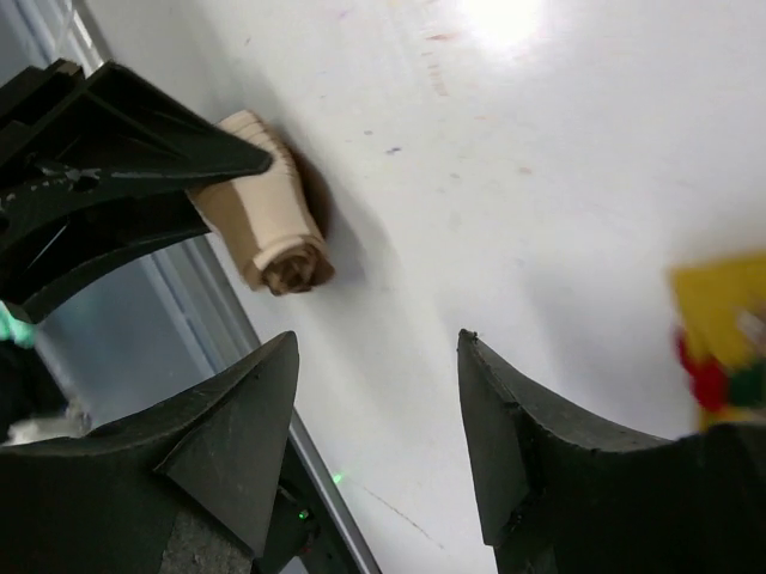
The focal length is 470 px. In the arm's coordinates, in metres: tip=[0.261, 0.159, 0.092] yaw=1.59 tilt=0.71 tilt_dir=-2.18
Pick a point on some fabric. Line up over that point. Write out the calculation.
Fabric: at (259, 214)
Going straight down, the gripper lands at: (491, 254)
Offset right in the image ≈ -0.091 m
Offset up in the image ≈ 0.015 m
Image right, in the arm's axes = (cos(yaw), sin(yaw)) = (cos(1.59), sin(1.59)) = (-0.019, 1.000)
Image up, in the arm's axes = (-sin(yaw), cos(yaw)) = (-1.000, -0.019)
Move = offset right × image right + offset up × image up = -0.091 × (-0.019, 1.000) + 0.015 × (-1.000, -0.019) = (-0.013, -0.091) m
Goal = tip + move = (0.261, 0.159) + (-0.013, -0.091) = (0.248, 0.068) m
Distance to move = √((-0.013)² + (-0.091)²) = 0.092 m
Lined up before the move (within 0.02 m)? 0.092 ≥ 0.02, so no
